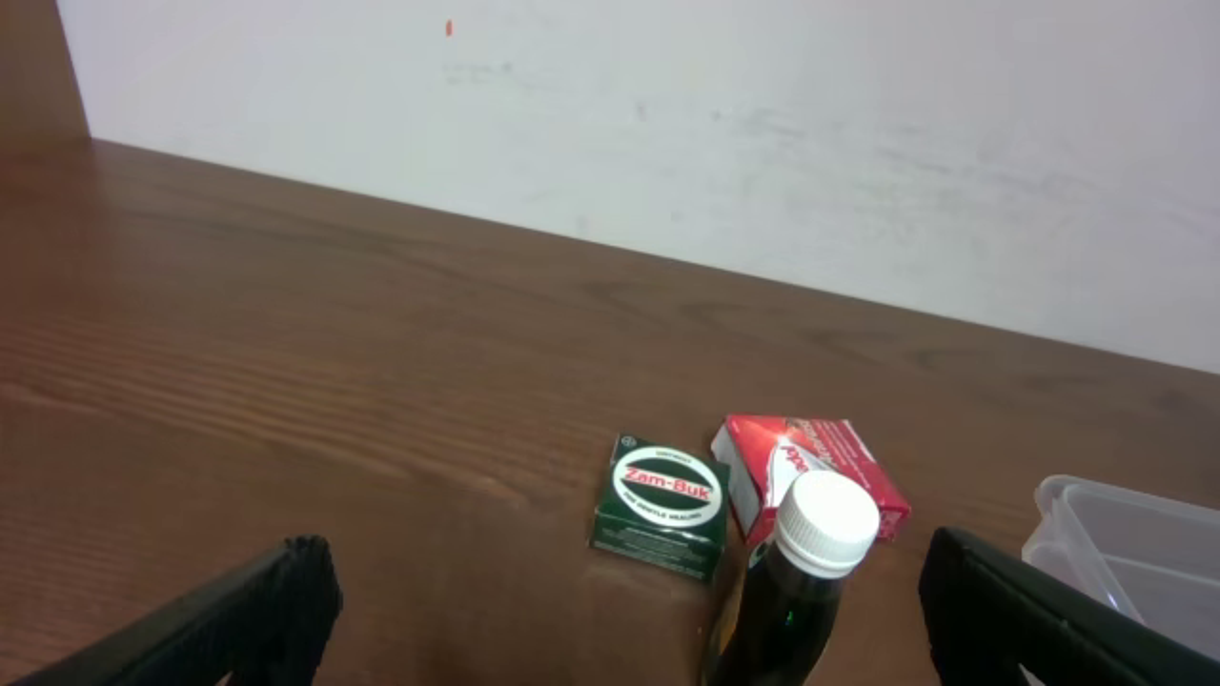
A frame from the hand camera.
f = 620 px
1. For the green Zam-Buk box at column 662, row 505, is its width over 0.03 meters? Reply YES or NO.
YES.
2. How far off is the red box at column 769, row 446 from whoever took this picture?
About 0.335 meters.
3. What's the straight distance from the red box at column 769, row 446 over to the bottle at column 772, row 627?
About 0.140 meters.
4. Which is more close to camera, the bottle or the green Zam-Buk box at column 662, row 505?
The bottle.
